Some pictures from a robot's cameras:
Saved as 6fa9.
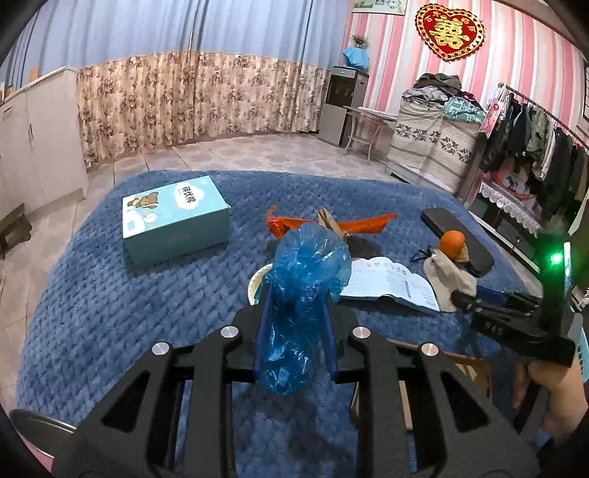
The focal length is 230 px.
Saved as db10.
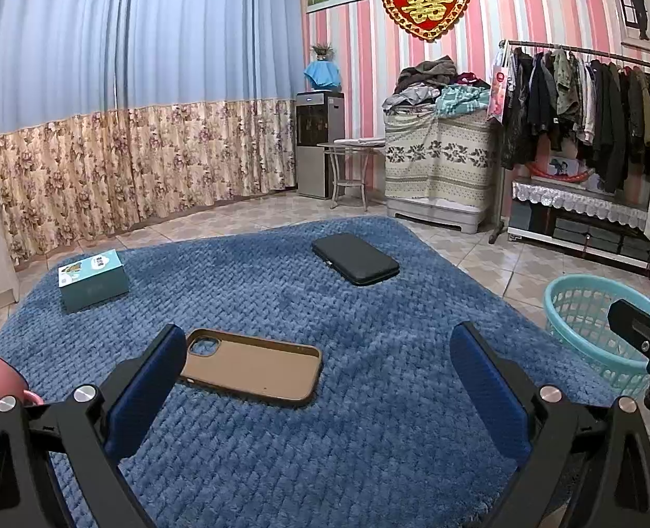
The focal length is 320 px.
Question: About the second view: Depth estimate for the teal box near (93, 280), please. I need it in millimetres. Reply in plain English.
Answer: The image puts the teal box near (93, 280) at a depth of 379 mm.

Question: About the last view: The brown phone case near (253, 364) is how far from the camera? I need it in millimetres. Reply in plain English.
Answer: Relative to the camera, the brown phone case near (253, 364) sits at a depth of 308 mm.

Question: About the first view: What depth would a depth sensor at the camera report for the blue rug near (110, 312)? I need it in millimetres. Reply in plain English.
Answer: Measured from the camera, the blue rug near (110, 312) is 142 mm away.

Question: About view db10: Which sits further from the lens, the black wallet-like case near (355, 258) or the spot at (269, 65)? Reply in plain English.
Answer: Between the spot at (269, 65) and the black wallet-like case near (355, 258), the greater distance from the camera belongs to the spot at (269, 65).

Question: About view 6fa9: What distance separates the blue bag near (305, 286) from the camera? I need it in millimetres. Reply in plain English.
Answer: The blue bag near (305, 286) sits 114 mm from the camera.

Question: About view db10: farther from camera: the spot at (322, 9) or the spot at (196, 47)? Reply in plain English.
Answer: Comparing the spot at (322, 9) with the spot at (196, 47), the object at greater depth is the spot at (322, 9).

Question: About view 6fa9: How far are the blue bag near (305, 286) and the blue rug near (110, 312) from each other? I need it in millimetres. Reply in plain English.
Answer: A straight line from the blue bag near (305, 286) to the blue rug near (110, 312) would be 175 mm long.

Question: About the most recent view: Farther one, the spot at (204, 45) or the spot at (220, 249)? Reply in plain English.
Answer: Comparing the spot at (204, 45) with the spot at (220, 249), the object at greater depth is the spot at (204, 45).

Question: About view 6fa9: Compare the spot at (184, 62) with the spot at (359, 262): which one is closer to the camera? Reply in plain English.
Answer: Of the spot at (184, 62) and the spot at (359, 262), the camera is closer to the spot at (359, 262).

